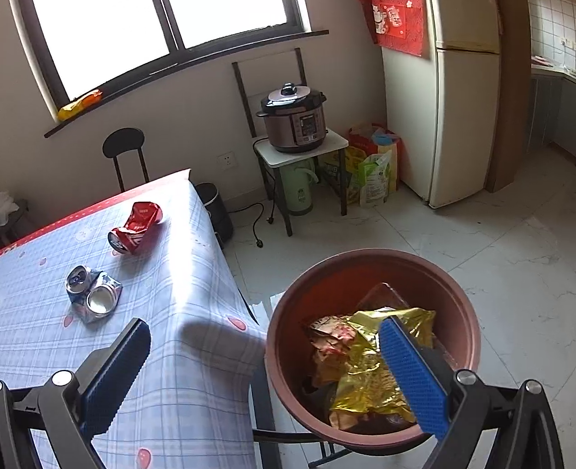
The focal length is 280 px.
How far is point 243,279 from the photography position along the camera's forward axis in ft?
4.285

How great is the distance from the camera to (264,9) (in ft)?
3.936

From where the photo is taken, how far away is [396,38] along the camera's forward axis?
3.445 ft

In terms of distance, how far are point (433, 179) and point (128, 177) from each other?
162.0cm

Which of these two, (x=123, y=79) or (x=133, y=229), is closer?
(x=133, y=229)

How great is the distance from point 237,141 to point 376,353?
1.410 metres

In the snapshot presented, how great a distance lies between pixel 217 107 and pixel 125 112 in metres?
0.475

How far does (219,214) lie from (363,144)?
882mm

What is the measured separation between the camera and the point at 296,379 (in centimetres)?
34.0

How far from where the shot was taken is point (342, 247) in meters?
1.357

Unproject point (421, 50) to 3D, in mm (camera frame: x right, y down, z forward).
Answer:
(604, -796, 944)

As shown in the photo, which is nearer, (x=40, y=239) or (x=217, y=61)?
(x=40, y=239)

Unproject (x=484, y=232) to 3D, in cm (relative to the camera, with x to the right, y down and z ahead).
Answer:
(104.6, -1.3, 123.7)

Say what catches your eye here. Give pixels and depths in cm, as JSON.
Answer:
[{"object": "brown bin", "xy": [373, 272], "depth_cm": 39.2}, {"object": "gold wrapper", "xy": [369, 360], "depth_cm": 27.0}, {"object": "fridge", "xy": [442, 70], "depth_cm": 91.2}, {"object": "pressure cooker", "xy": [294, 118], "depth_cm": 109.2}]

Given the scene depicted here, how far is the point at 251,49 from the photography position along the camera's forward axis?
118.2cm

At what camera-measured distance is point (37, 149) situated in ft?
3.304

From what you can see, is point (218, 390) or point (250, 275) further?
point (250, 275)

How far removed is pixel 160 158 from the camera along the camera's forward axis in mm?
1365
